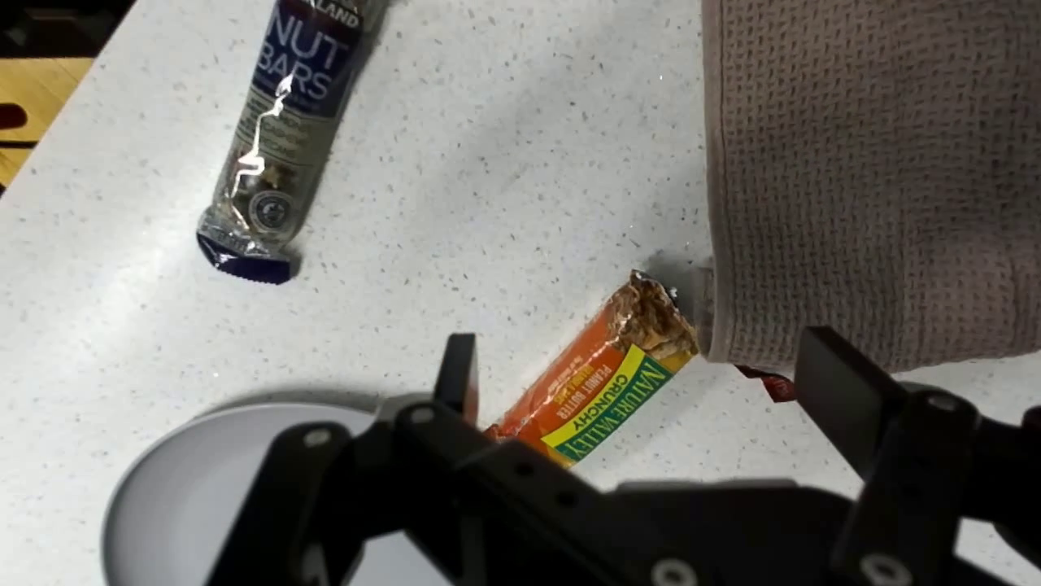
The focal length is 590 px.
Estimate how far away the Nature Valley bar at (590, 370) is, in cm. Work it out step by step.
Actual size ≈ 4.3 cm
Endpoints: (566, 348), (634, 410)
Apparent size = √((634 - 566)² + (410 - 348)²) = 92 px
Depth = focal length × actual size / apparent size = 590 × 4.3 / 92 = 27.6 cm
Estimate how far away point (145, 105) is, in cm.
26.2
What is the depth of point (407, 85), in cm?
25.3
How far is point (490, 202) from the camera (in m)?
0.269
